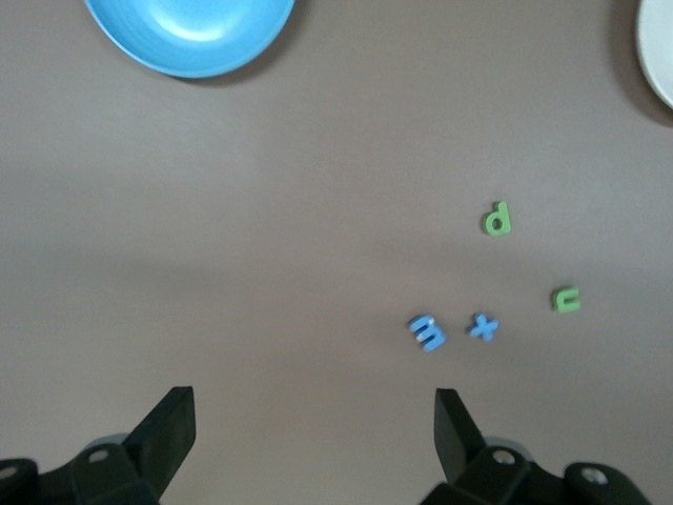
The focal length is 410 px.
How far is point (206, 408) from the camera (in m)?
0.46
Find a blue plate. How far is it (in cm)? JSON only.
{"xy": [179, 37], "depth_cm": 38.2}
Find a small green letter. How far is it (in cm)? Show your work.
Pixel: (496, 223)
Opposite edges: (496, 202), (496, 235)
Size in the image = 235 − 202 = 33 px
True size ≈ 3.3 cm
Depth = focal length × true size ÷ size in the image = 410 × 3.3 ÷ 33 = 41.0 cm
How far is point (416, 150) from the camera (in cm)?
40.7
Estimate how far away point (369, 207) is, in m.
0.42
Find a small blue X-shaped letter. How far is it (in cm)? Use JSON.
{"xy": [485, 326], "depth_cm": 43.2}
